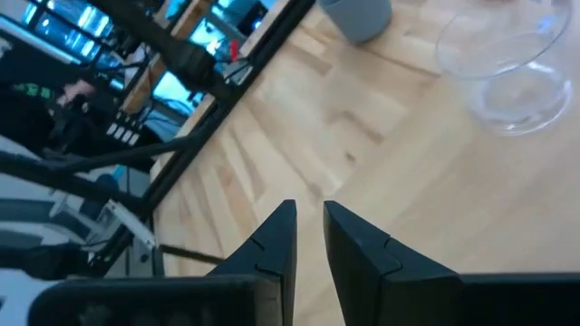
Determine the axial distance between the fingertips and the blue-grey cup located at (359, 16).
374mm
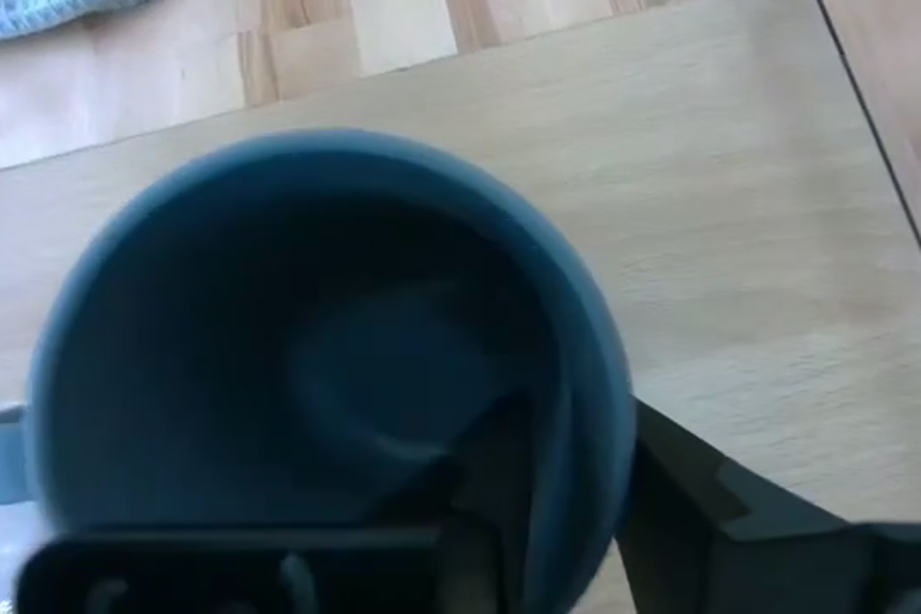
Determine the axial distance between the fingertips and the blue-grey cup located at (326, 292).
31mm
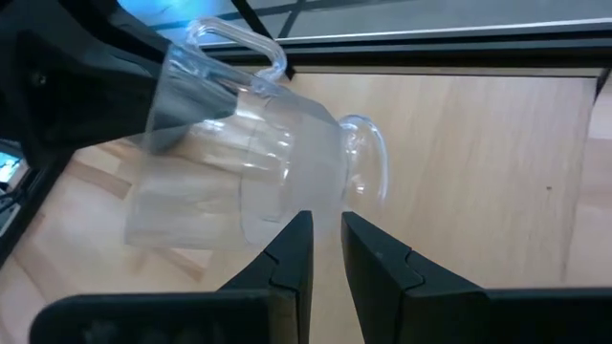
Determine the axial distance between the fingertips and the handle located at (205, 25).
52mm
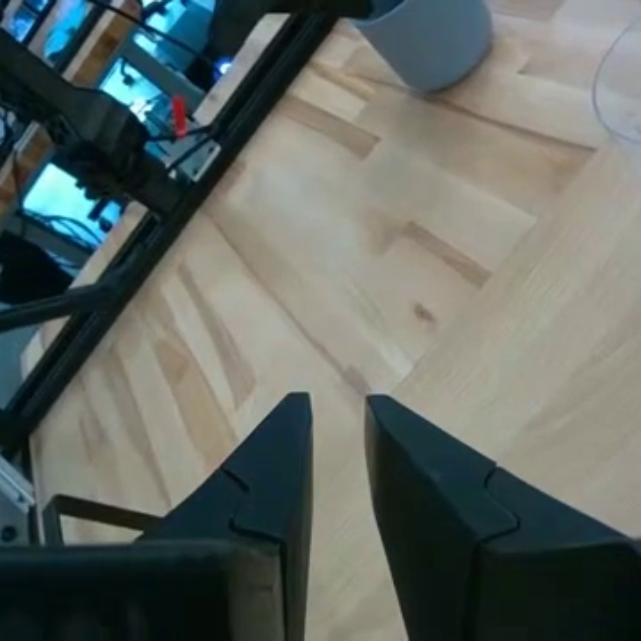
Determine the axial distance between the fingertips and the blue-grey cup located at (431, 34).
375mm
